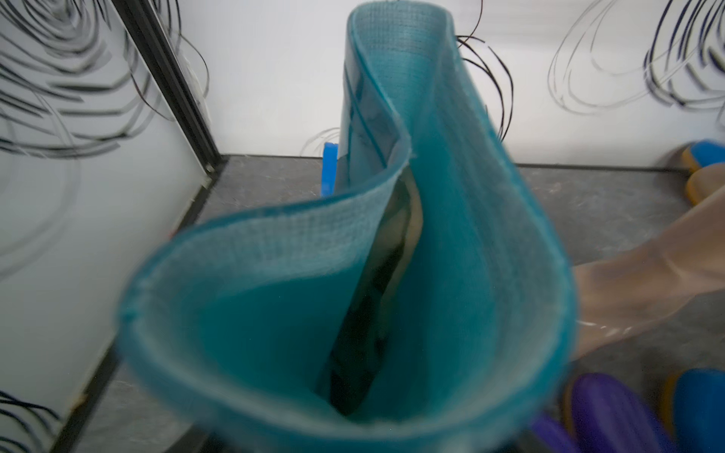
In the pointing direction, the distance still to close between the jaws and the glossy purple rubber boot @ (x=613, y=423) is 2 inches.
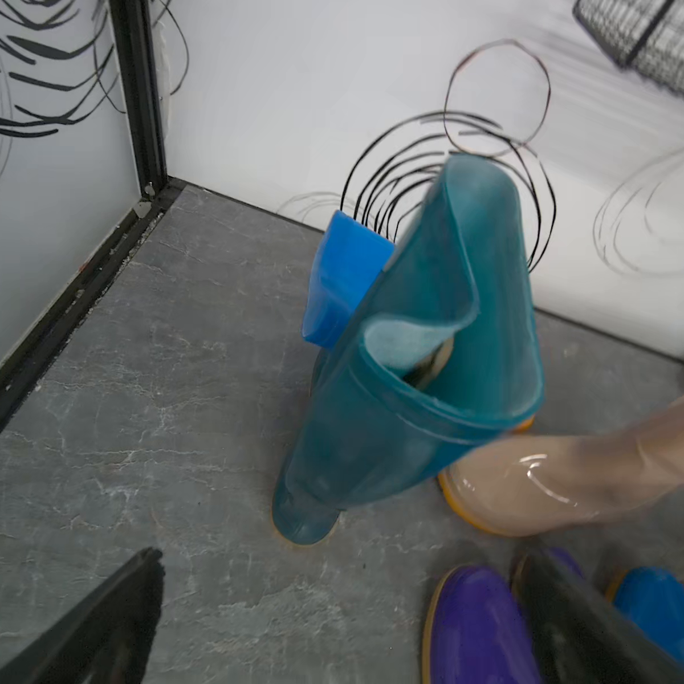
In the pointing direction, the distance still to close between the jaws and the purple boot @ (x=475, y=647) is 4 inches.
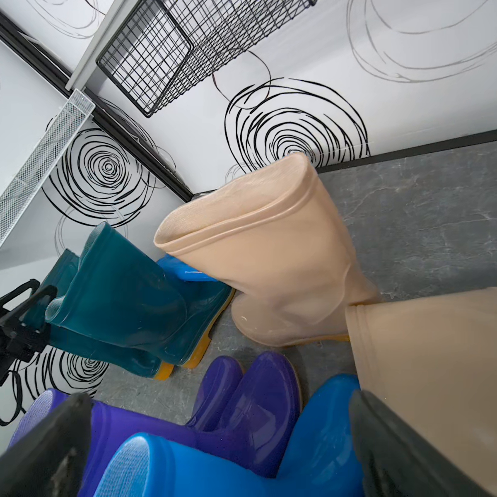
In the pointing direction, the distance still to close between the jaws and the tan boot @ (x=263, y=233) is 6 inches.
